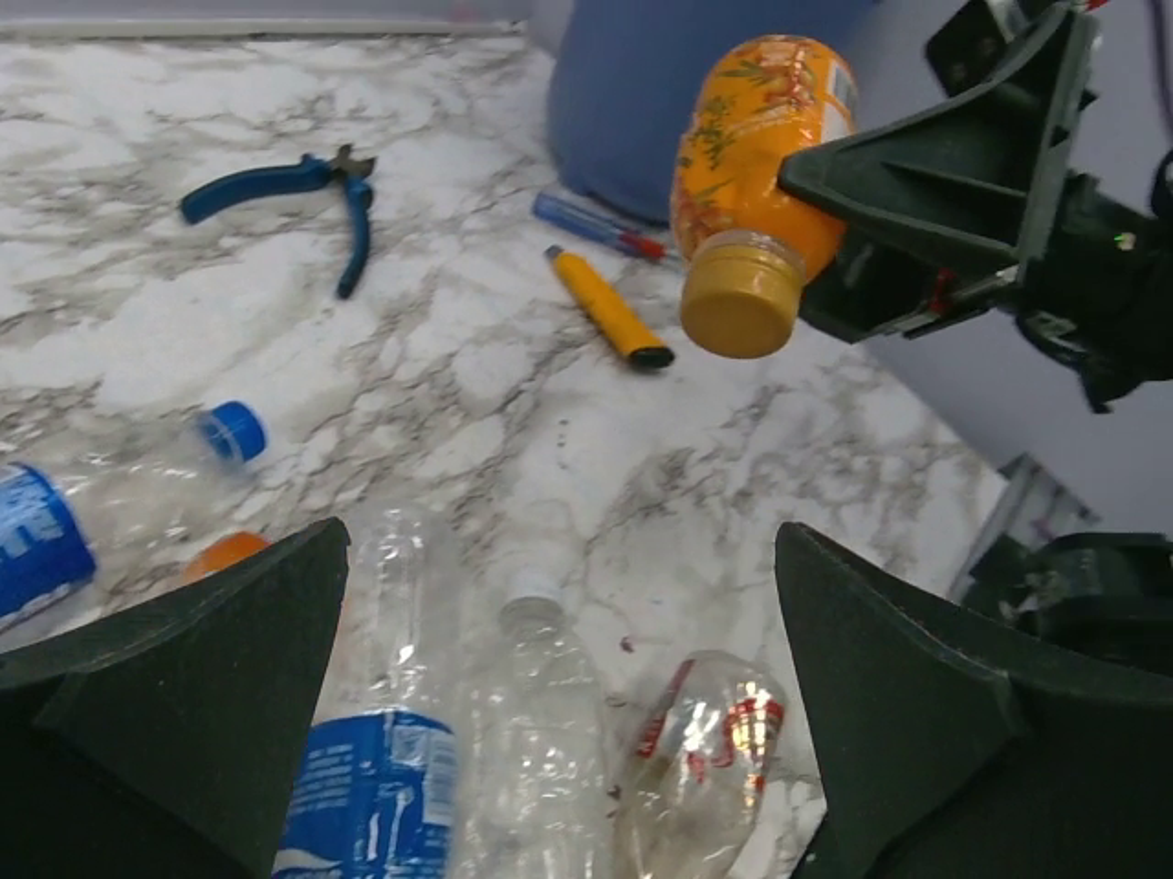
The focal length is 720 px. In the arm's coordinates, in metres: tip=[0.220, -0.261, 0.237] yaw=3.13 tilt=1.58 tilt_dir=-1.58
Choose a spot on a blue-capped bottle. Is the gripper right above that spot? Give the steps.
Blue-capped bottle: at (372, 806)
Spot straight below the gripper: (397, 763)
Offset right in the picture ~ -0.006 m
Offset up in the picture ~ -0.015 m
Picture right, in the arm's axes = (cos(yaw), sin(yaw)) = (cos(3.13), sin(3.13)) = (-1.000, 0.012)
Picture up, in the arm's axes = (-sin(yaw), cos(yaw)) = (-0.012, -1.000)
Move = offset right * picture right + offset up * picture up = -0.006 * (-1.000, 0.012) + (-0.015) * (-0.012, -1.000) = (0.006, 0.015) m
Goal = tip + move = (0.220, -0.261) + (0.006, 0.015) = (0.226, -0.246) m
Length of the move = sqrt(0.006**2 + 0.015**2) = 0.016 m
Lined up (within 0.02 m)? 0.016 < 0.02, so yes
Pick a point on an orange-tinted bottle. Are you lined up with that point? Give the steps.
Orange-tinted bottle: at (779, 96)
Spot straight below the gripper: (397, 763)
Offset right in the picture ~ 0.062 m
Offset up in the picture ~ 0.176 m
Picture right, in the arm's axes = (cos(yaw), sin(yaw)) = (cos(3.13), sin(3.13)) = (-1.000, 0.012)
Picture up, in the arm's axes = (-sin(yaw), cos(yaw)) = (-0.012, -1.000)
Move = offset right * picture right + offset up * picture up = 0.062 * (-1.000, 0.012) + 0.176 * (-0.012, -1.000) = (-0.064, -0.175) m
Goal = tip + move = (0.220, -0.261) + (-0.064, -0.175) = (0.156, -0.436) m
Length of the move = sqrt((-0.064)**2 + (-0.175)**2) = 0.186 m
Lined up (within 0.02 m)? 0.186 >= 0.02, so no
